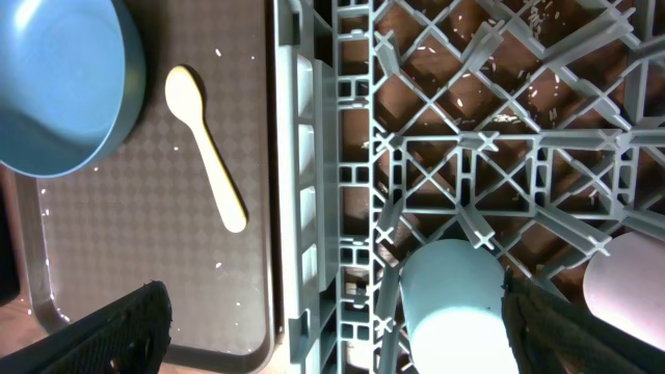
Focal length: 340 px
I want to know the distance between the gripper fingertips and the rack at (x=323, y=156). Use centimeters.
It's 15.5 centimeters.

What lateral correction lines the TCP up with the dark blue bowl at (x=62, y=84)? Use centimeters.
Looks like 27.3 centimeters to the left.

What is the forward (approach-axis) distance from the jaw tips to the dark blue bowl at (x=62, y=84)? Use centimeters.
27.7 centimeters in the pointing direction.

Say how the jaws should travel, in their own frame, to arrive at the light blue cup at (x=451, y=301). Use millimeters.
You'd move 65 millimeters to the right, 59 millimeters down and 65 millimeters forward.

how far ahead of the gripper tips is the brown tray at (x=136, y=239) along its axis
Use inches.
8.6 inches ahead.

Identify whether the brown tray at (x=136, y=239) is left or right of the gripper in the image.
Left!

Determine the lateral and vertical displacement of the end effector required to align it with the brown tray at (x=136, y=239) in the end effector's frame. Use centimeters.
To line the gripper up with the brown tray at (x=136, y=239) in its own frame, it should move 20.0 centimeters to the left and 12.3 centimeters down.

